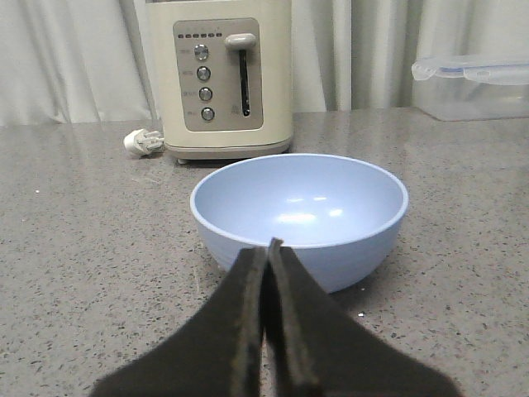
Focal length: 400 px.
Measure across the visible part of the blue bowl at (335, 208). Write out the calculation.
Real size ≈ 12.5 cm
Edges: (192, 192), (395, 237)
Size in the image = √((395 − 192)² + (237 − 192)²) = 208 px
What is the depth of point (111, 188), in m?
0.417
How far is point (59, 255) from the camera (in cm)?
30.5
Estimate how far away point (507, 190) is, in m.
0.367
